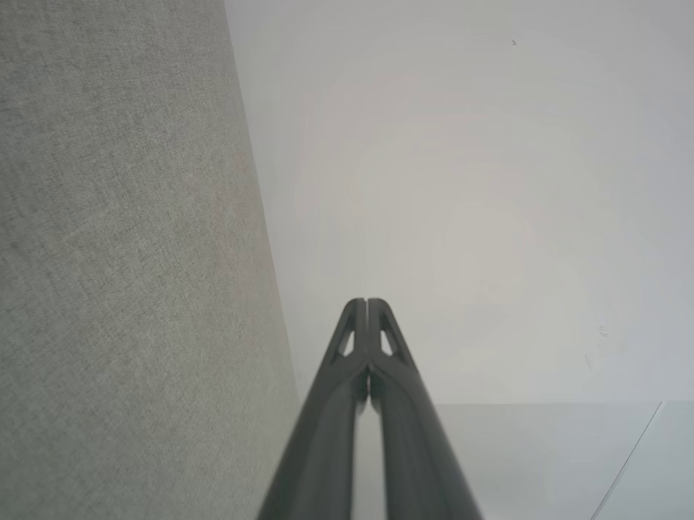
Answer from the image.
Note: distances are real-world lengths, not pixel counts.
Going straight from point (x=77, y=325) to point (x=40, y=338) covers 0.018 metres.
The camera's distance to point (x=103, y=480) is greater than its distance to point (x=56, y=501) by 0.024 metres.
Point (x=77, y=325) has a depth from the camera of 0.168 metres.
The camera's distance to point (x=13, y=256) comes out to 0.142 metres.
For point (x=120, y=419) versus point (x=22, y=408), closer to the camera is point (x=22, y=408).
